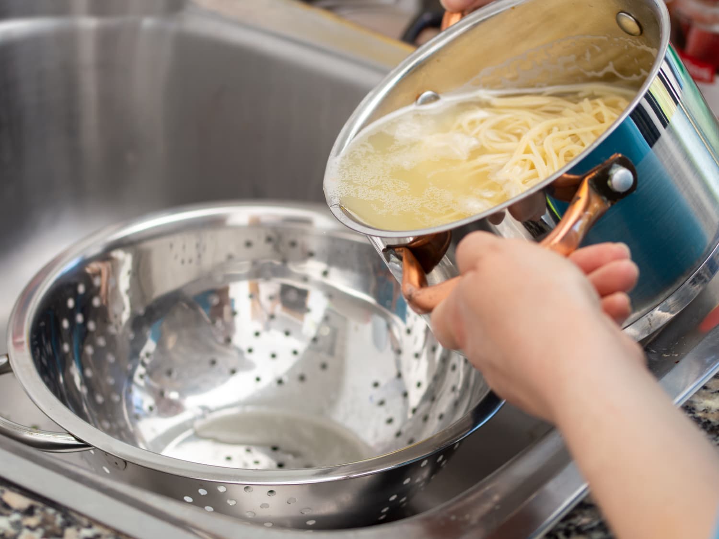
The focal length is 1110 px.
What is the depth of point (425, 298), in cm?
49.4
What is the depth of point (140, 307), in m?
0.746
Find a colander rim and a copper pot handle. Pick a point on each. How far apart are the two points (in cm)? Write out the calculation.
Colander rim: at (169, 463), depth ≈ 54.8 cm
Copper pot handle: at (558, 240), depth ≈ 46.8 cm
Gap across the image ≈ 20.7 cm
Depth gap = 54.8 - 46.8 = 8.0 cm
Total distance = sqrt(gap across the image^2 + depth gap^2) = sqrt(20.7^2 + 8.0^2) = 22.2 cm
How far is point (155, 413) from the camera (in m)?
0.718
